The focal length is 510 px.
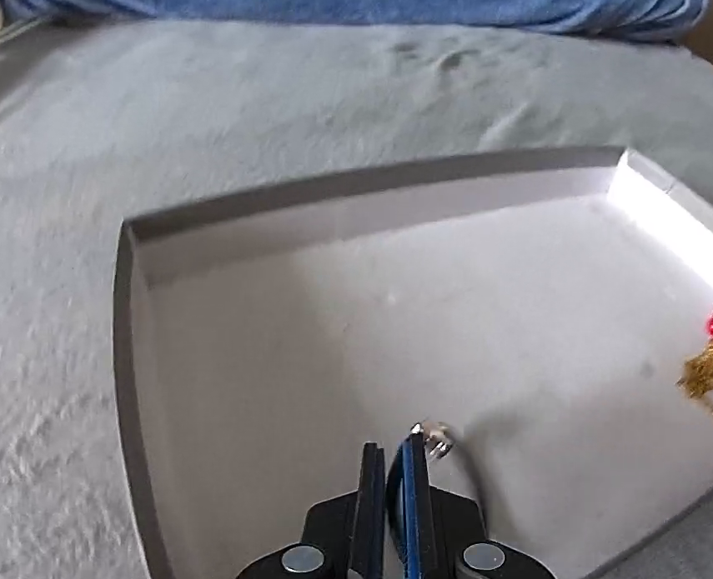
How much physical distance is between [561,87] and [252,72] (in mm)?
322

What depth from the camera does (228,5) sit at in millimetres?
703

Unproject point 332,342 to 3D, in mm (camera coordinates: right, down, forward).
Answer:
(-10, 21, 203)

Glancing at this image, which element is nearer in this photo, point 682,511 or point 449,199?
point 682,511

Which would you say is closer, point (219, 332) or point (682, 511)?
point (682, 511)

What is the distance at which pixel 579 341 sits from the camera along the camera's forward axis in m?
0.207

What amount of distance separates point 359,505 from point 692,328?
212mm

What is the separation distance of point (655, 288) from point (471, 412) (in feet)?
0.449

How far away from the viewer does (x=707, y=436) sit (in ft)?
0.553

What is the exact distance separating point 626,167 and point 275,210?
22.0 centimetres

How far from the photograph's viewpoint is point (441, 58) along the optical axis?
0.519 meters

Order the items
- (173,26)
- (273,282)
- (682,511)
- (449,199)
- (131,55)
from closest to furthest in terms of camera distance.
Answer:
(682,511), (273,282), (449,199), (131,55), (173,26)

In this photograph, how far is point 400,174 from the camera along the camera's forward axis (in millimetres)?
246

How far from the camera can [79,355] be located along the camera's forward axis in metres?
0.193

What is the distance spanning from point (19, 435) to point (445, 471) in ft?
0.527

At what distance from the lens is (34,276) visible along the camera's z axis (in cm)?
23.1

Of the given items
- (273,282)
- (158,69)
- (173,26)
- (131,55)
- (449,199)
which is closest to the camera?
(273,282)

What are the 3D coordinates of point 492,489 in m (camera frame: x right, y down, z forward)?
(0.044, 0.066, 0.156)

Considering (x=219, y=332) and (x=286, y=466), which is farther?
(x=219, y=332)

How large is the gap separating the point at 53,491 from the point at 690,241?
33.7 cm

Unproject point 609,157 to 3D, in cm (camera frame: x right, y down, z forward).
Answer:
(15.7, -8.6, 28.8)

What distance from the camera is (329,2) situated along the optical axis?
28.59 inches

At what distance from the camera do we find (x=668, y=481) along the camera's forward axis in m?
0.154
